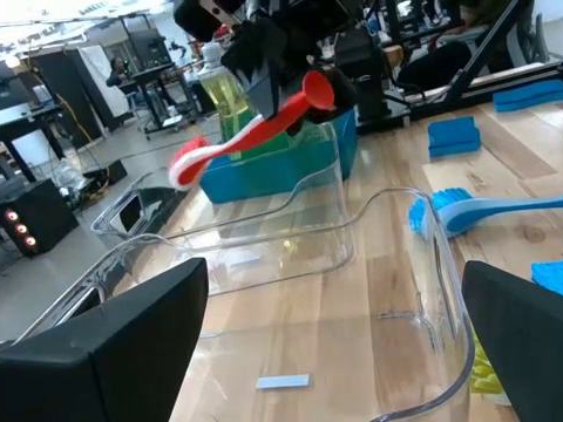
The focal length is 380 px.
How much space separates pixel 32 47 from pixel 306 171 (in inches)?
201.26

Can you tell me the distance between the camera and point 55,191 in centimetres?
389.5

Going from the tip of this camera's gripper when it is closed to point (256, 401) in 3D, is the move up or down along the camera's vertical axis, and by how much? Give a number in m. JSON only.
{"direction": "down", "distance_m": 0.119}

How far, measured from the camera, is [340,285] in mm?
361

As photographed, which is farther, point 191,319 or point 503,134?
point 503,134

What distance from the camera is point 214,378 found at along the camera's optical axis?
0.309 meters

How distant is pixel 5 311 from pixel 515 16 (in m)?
3.459

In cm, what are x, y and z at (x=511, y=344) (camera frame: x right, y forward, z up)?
(5.3, 8.2, -3.0)

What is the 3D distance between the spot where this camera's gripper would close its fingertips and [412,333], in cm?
20.6

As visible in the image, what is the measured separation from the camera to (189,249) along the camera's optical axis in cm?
53.2

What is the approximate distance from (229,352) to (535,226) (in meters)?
0.305

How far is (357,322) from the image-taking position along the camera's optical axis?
311 mm

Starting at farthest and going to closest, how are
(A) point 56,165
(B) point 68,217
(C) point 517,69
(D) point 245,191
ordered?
(A) point 56,165, (B) point 68,217, (C) point 517,69, (D) point 245,191

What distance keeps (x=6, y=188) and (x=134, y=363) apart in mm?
4415

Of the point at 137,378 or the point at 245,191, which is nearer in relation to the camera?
the point at 137,378

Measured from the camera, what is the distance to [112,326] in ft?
0.223

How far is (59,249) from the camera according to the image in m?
3.649

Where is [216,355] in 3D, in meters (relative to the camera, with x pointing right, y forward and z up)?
(-0.056, 0.332, -0.125)

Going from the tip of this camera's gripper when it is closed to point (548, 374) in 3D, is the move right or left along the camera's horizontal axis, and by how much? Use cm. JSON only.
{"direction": "right", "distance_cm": 3.5}

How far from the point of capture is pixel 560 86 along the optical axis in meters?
0.596

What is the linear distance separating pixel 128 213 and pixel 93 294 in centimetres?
20.1

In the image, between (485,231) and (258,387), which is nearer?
(258,387)

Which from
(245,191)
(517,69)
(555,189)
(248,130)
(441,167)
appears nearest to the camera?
(248,130)

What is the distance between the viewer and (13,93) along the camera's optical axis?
3.998 m

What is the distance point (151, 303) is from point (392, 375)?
0.227 metres

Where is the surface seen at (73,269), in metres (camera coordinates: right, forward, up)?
(-1.656, 3.140, -0.465)

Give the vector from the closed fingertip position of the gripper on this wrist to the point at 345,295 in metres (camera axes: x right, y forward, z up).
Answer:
(0.041, 0.237, -0.058)
